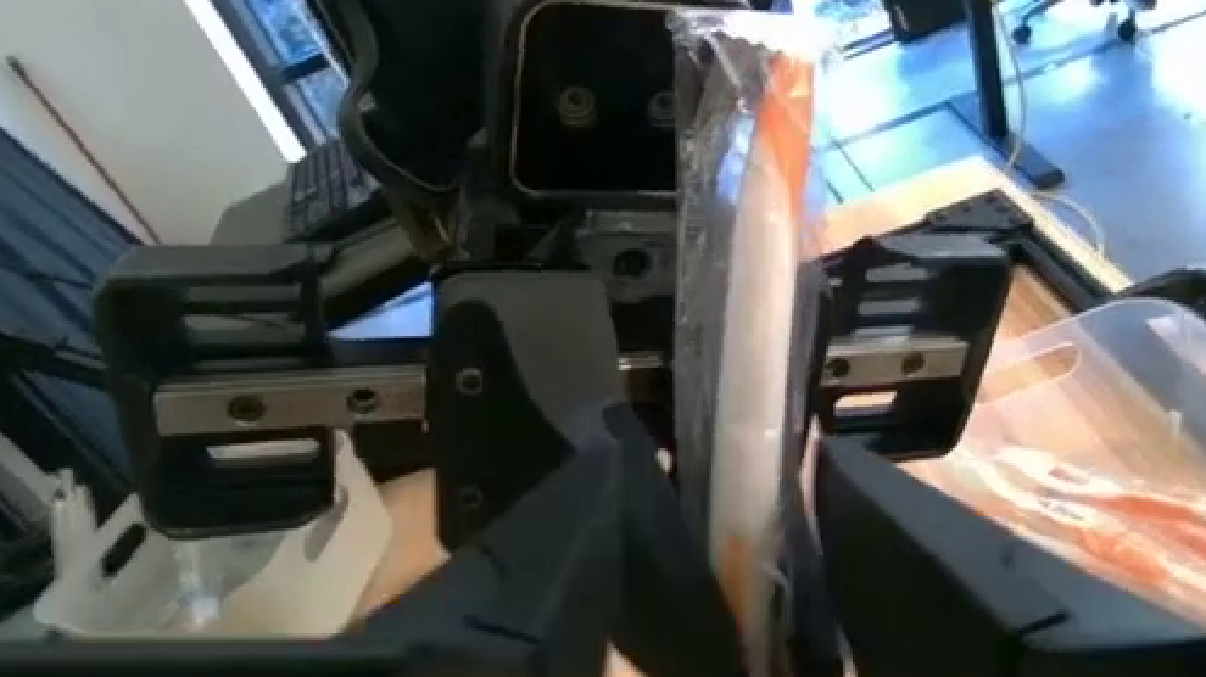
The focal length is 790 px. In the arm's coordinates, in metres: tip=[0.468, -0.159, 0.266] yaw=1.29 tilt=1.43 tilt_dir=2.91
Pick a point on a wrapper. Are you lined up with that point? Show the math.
Wrapper: at (741, 259)
Spot straight below the gripper: (729, 464)
Gap right in the image ≈ 0.010 m
Gap up in the image ≈ 0.000 m
Image right, in the arm's axes = (cos(yaw), sin(yaw)) = (cos(1.29), sin(1.29)) = (0.277, 0.961)
Image up, in the arm's axes = (-sin(yaw), cos(yaw)) = (-0.961, 0.277)
Move = gap right × image right + gap up × image up = 0.010 × (0.277, 0.961) + 0.000 × (-0.961, 0.277) = (0.003, 0.010) m
Goal = tip + move = (0.468, -0.159) + (0.003, 0.010) = (0.471, -0.149) m
Length of the move = √(0.003² + 0.010²) = 0.010 m
Lined up (within 0.02 m)? 0.010 < 0.02, so yes
